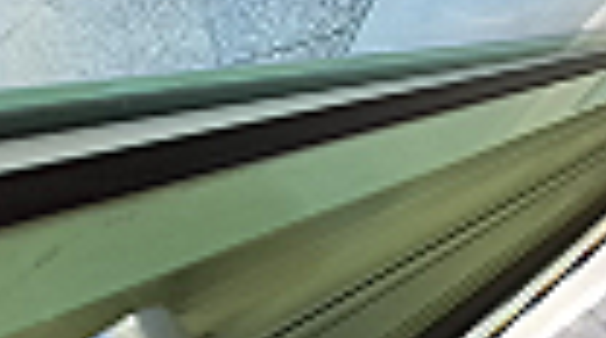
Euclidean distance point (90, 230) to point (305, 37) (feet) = 4.1
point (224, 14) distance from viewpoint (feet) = 4.8
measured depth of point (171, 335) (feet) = 0.6
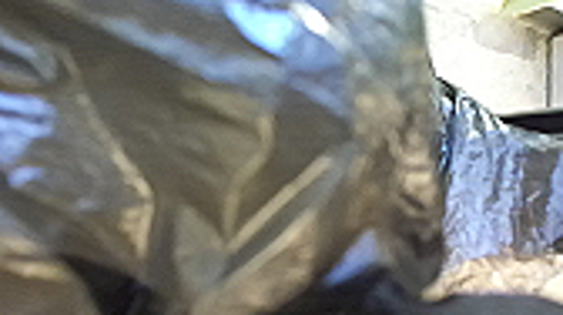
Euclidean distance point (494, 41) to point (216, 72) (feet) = 4.4
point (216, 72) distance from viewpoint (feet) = 0.3
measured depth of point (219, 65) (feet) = 0.3
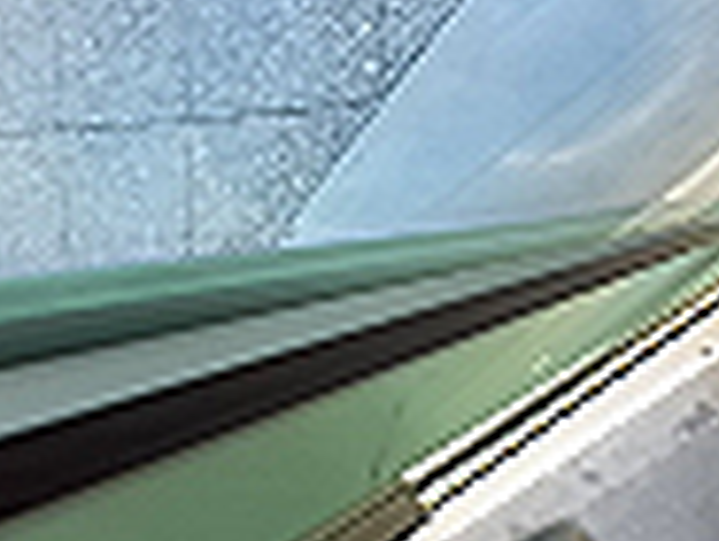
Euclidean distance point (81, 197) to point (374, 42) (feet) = 2.3
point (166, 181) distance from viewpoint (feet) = 4.1
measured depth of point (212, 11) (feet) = 3.7
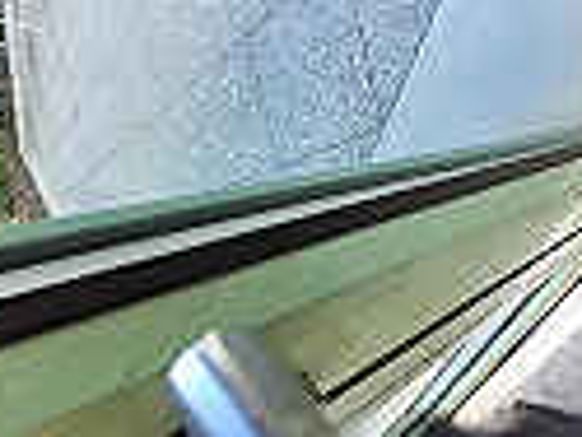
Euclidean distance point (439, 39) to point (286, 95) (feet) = 1.9
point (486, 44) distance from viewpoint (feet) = 3.1
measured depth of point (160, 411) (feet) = 0.6
